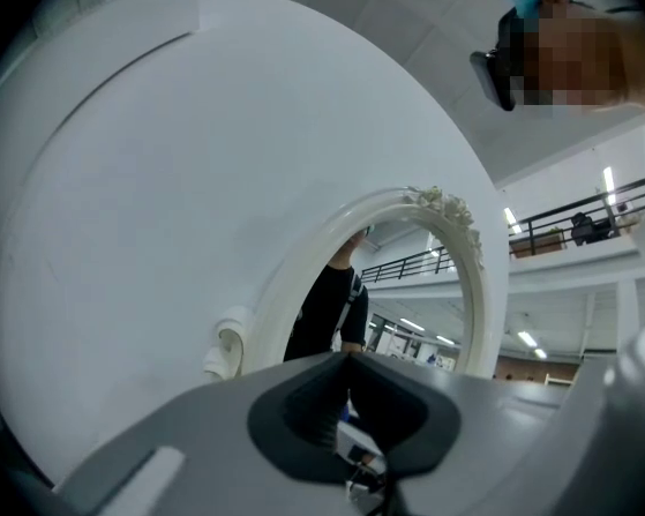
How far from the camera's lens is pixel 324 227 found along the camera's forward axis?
0.249 m

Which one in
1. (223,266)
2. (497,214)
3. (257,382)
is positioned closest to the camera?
(257,382)

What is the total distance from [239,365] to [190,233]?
193 millimetres

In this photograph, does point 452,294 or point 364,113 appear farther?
point 452,294

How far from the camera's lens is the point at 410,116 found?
45.5 centimetres

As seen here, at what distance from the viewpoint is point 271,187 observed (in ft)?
0.889

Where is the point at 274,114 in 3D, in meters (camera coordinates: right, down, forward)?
(-0.106, -0.295, 0.303)

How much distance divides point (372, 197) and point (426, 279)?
3.482 meters

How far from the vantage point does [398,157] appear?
372 millimetres

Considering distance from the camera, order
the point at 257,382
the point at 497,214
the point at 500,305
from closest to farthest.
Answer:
the point at 257,382 → the point at 500,305 → the point at 497,214

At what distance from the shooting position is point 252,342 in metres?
0.194

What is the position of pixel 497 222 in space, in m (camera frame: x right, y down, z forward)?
(0.756, -0.169, 0.536)

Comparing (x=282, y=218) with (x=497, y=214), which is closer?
(x=282, y=218)

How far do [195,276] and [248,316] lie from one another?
0.095 metres

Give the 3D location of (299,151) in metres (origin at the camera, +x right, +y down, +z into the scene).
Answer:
(-0.046, -0.196, 0.297)

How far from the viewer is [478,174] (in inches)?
21.77

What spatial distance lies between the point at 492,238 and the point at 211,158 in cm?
85.8

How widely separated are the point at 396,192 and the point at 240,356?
0.357m

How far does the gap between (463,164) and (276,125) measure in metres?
0.679

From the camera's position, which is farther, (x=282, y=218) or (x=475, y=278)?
(x=475, y=278)

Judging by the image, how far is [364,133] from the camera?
35.6cm

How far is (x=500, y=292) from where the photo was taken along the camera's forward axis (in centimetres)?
44.4

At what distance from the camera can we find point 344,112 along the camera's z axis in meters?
0.357
